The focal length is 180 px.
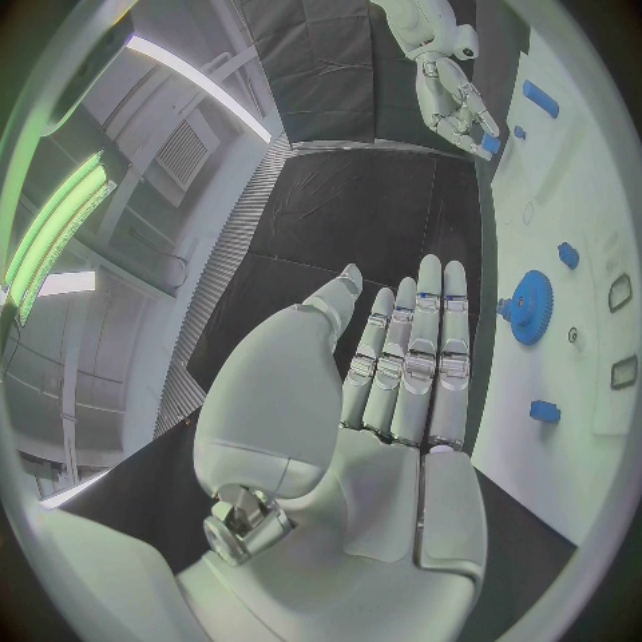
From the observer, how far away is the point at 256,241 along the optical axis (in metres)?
1.034

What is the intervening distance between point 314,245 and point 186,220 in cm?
132.8

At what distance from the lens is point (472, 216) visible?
23.49 inches

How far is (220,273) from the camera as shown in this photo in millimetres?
1093

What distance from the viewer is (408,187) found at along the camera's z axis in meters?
0.751

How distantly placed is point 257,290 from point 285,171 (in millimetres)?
787

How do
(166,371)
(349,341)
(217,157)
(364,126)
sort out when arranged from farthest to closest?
(217,157) > (166,371) > (364,126) > (349,341)

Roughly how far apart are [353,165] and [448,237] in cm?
65.4

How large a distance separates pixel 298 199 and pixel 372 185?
1.432ft

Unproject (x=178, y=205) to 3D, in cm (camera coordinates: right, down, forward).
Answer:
(-137.4, -88.5, 123.7)

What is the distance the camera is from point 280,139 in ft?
4.571

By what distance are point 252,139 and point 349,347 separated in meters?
1.962

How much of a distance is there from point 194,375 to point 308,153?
56.49 inches

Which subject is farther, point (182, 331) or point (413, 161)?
point (182, 331)

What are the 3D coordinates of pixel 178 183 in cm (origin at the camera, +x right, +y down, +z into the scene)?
(-136.7, -104.2, 117.4)

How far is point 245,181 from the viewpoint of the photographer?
1.358 meters

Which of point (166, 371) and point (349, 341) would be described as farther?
point (166, 371)

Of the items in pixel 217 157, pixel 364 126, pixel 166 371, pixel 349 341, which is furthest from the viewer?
pixel 217 157

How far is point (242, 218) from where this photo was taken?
1173 millimetres

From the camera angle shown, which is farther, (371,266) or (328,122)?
(328,122)

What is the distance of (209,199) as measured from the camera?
129.5 centimetres

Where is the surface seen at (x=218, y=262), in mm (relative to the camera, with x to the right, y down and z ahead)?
(-755, -342, 1136)

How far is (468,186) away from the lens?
64.5cm
